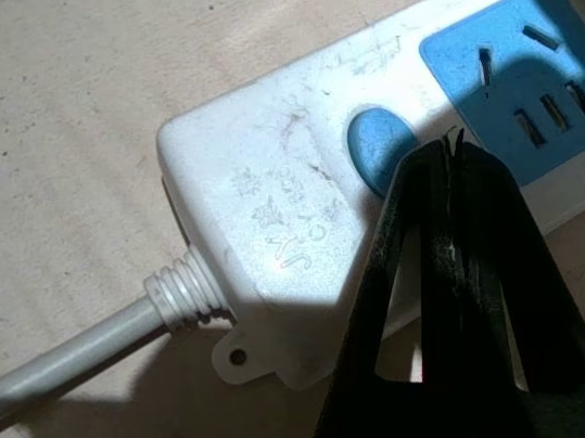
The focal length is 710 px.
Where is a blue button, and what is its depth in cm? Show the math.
Position in the image: (382, 142)
Endpoints: (358, 172), (396, 115)
Size in the image = √((396 − 358)² + (172 − 115)²) = 69 px
Physical size ≈ 1.4 cm
Distance from the camera = focal length × physical size / size in the image = 710 × 1.4 / 69 = 14.4 cm
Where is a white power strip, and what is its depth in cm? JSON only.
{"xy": [277, 204], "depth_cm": 12.9}
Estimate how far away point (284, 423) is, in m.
0.15
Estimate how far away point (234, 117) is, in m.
0.13
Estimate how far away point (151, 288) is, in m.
0.14
